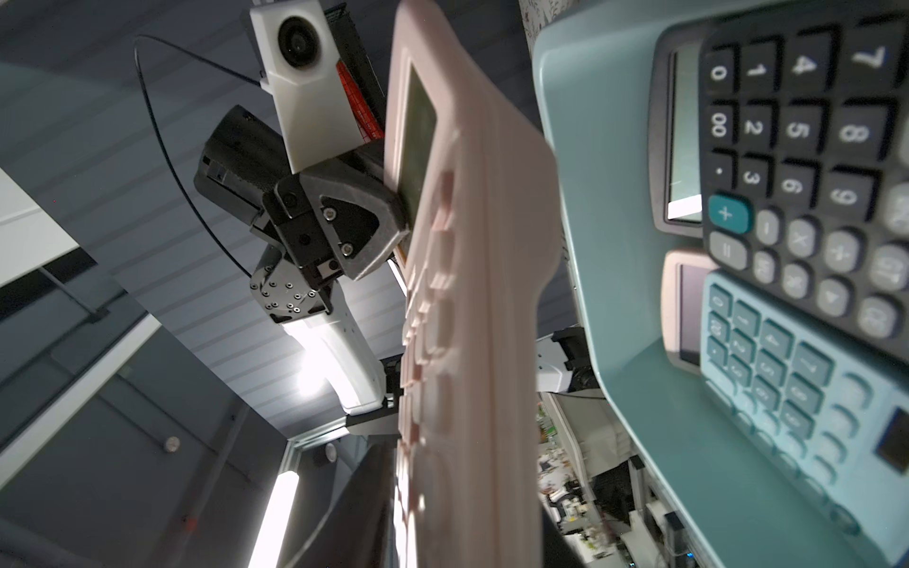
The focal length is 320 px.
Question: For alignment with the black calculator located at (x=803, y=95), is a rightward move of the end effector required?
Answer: Yes.

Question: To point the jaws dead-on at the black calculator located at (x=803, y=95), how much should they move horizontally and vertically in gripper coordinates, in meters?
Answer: right: 0.133 and up: 0.091

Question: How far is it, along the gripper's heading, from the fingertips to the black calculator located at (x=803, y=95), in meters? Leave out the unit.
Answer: 0.072

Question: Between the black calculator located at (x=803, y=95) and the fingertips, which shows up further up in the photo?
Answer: The black calculator located at (x=803, y=95).

